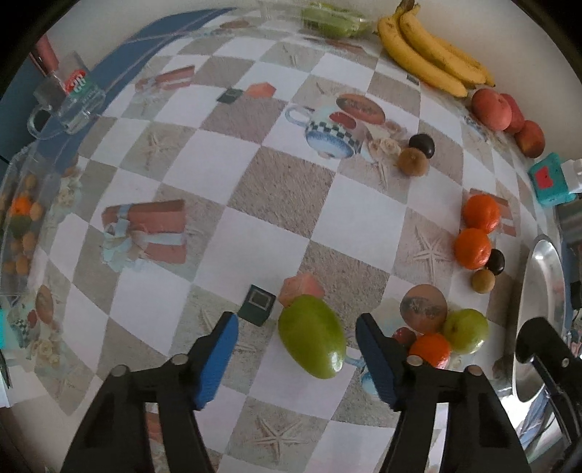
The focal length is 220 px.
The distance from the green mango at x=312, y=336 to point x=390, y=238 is 9.9 cm.
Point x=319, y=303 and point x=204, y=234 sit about 9.6 cm from each other.
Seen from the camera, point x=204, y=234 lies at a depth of 15.5 cm.
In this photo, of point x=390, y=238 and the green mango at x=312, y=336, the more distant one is point x=390, y=238.
